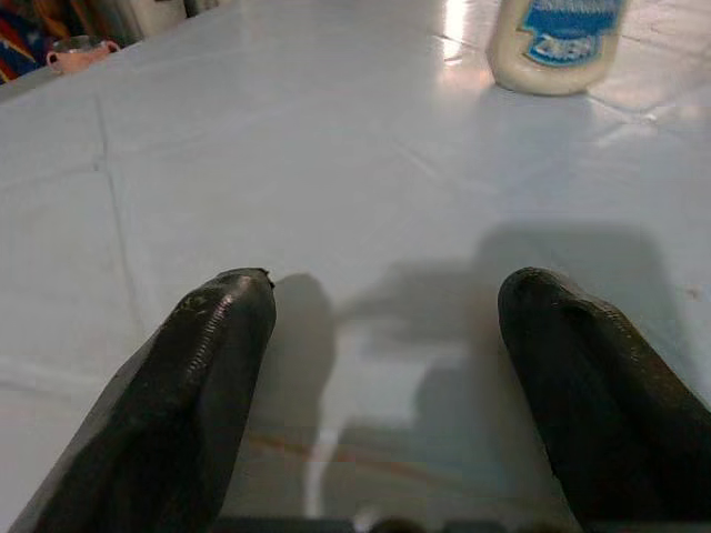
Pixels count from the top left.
How far off is the surface at x=464, y=348 from whoever took this picture? Measure in inches. Return JSON.
Answer:
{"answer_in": 4.4}
How far off is the surface at x=178, y=403 from whoever took this picture? Measure in inches. Return JSON.
Answer:
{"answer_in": 2.4}
How far off is the surface at x=198, y=139 from whoever took this picture? Measure in inches. Return JSON.
Answer:
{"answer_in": 8.0}
